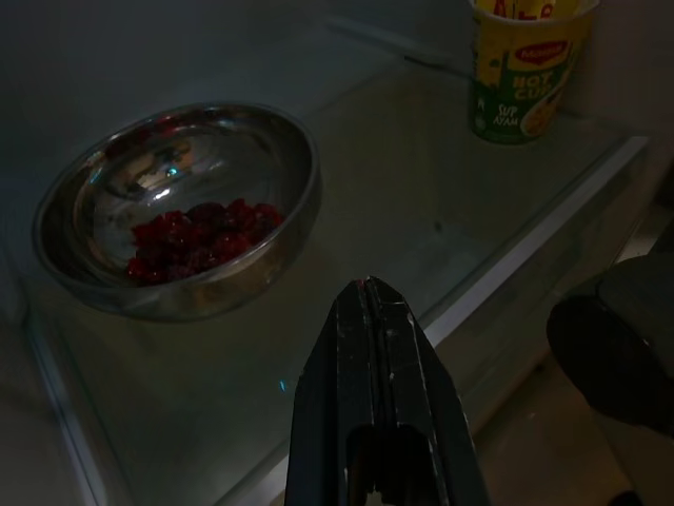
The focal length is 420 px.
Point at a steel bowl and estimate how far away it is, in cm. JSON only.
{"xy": [191, 155], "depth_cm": 30.5}
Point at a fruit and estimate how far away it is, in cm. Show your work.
Location: (181, 245)
Edges: (133, 257), (280, 215)
Apparent size = sqrt((280 - 133)**2 + (257 - 215)**2) = 153 px
Actual size ~ 10.2 cm
Distance from the camera = focal length * actual size / apparent size = 420 * 10.2 / 153 = 28.0 cm
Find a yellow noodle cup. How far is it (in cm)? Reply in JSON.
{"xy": [524, 57], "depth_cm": 28.6}
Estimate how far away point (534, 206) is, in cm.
31.5
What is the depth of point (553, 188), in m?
0.323
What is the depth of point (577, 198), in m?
0.311
